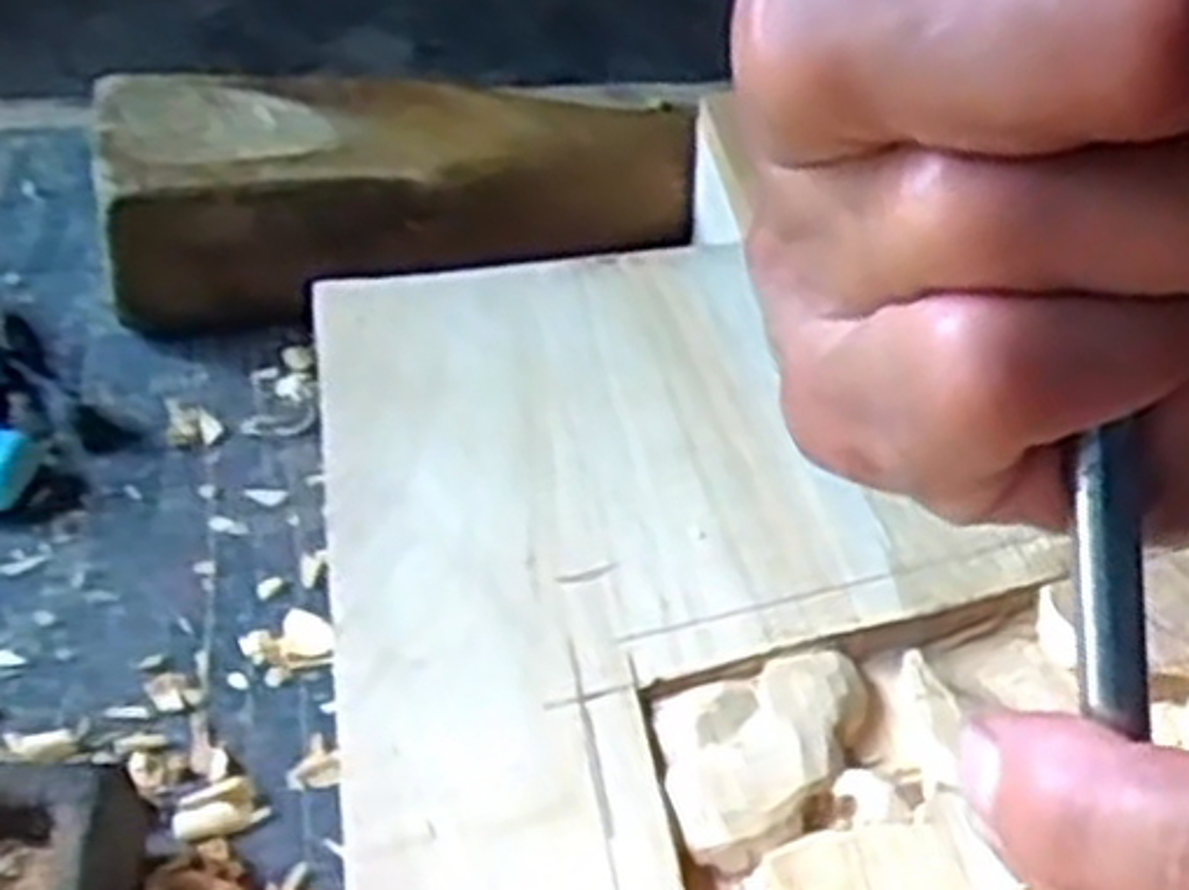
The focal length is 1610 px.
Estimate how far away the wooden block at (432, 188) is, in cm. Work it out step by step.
Edge pixels: (95, 199), (694, 199)
Actual size ≈ 16.8 cm
Size in the image = 694 - 95 = 599 px
Depth = focal length * actual size / size in the image = 1610 * 16.8 / 599 = 45.2 cm
